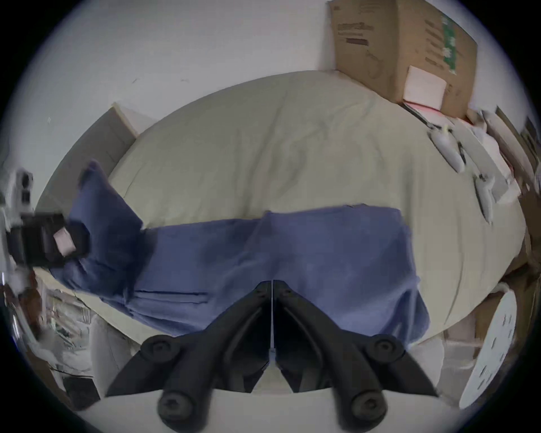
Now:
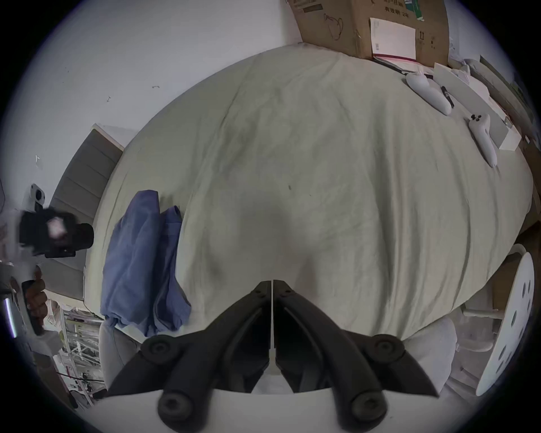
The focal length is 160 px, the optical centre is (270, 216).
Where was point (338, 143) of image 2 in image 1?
[377, 191]
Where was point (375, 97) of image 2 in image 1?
[404, 150]
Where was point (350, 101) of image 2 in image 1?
[385, 151]
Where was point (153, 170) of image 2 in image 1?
[183, 172]
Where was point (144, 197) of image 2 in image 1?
moved
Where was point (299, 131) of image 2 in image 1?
[345, 173]
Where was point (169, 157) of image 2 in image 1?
[204, 162]
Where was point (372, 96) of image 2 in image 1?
[402, 148]
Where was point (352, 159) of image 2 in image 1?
[387, 207]
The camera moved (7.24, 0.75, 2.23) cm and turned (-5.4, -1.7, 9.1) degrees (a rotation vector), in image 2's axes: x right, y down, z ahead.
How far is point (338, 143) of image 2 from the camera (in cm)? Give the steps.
Same point in image 1: (377, 191)
Lens distortion: too large to triangulate
Depth by eye ~ 17.1 cm
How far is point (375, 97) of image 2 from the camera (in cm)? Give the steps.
Same point in image 1: (404, 150)
Lens distortion: too large to triangulate
Depth by eye ~ 18.5 cm
